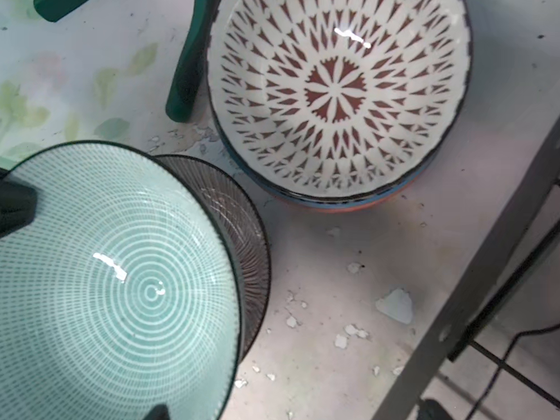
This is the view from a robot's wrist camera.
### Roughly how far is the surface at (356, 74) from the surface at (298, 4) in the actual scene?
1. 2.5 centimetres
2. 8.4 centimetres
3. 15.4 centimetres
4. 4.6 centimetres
4.

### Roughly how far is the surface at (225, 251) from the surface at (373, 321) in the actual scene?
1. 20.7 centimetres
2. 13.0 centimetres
2.

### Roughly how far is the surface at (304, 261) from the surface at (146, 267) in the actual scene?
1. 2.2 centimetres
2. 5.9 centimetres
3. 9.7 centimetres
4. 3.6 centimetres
3.

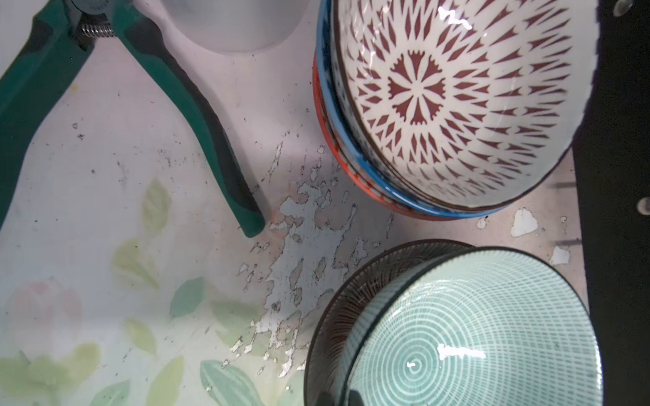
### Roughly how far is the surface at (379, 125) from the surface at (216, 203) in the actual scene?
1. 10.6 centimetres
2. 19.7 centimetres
1.

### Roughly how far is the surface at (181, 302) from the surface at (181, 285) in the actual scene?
1.0 centimetres

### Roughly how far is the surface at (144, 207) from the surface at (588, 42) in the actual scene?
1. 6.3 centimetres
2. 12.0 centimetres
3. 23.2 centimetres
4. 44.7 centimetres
3.

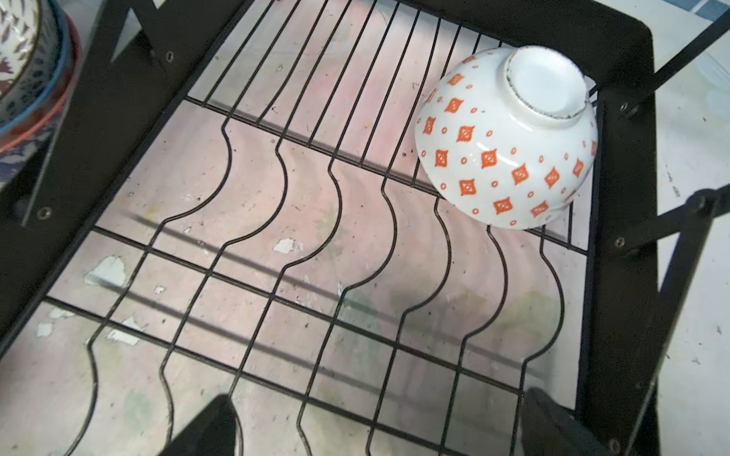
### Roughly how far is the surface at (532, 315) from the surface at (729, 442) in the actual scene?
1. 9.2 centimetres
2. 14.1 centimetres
2.

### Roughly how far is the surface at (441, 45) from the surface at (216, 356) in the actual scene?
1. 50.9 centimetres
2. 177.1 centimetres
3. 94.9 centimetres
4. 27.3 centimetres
4.

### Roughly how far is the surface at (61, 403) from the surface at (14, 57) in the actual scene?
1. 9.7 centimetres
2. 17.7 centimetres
2.

